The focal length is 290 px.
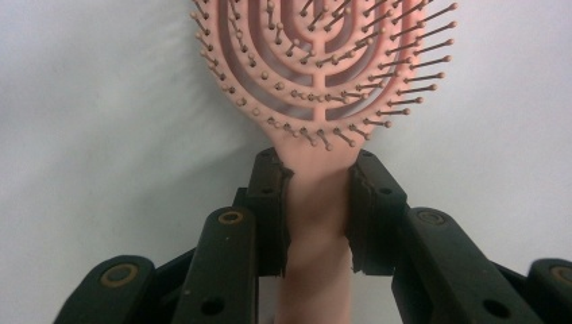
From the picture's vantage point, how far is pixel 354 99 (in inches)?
3.00

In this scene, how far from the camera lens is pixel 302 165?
81 mm

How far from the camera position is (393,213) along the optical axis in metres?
0.072

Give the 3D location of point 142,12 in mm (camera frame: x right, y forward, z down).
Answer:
(-47, 95, -49)

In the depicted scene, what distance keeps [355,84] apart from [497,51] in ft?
0.224

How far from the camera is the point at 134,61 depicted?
97mm

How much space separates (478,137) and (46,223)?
6.45 inches

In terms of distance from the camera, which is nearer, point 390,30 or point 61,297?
point 390,30

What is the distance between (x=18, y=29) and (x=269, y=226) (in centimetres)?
10.2

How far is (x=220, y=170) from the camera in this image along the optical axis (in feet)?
0.349

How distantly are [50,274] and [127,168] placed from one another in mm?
52

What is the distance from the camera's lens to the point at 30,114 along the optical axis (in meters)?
0.098

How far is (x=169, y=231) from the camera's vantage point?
11.0 cm

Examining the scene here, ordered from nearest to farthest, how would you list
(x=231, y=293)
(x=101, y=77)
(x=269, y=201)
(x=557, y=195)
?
(x=231, y=293)
(x=269, y=201)
(x=101, y=77)
(x=557, y=195)

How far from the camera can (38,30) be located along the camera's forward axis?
0.094 metres

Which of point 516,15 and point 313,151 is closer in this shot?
point 313,151

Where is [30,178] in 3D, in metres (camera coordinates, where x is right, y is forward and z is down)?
(-0.090, 0.102, 0.006)
